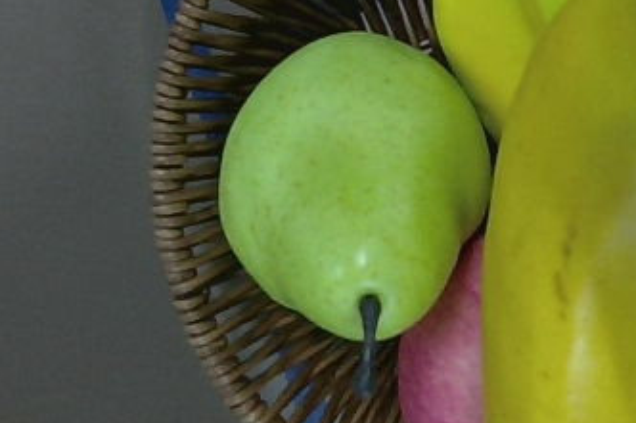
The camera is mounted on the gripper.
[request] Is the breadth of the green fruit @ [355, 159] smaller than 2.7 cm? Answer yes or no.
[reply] No
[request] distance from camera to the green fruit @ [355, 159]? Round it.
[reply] Somewhere near 20 cm.
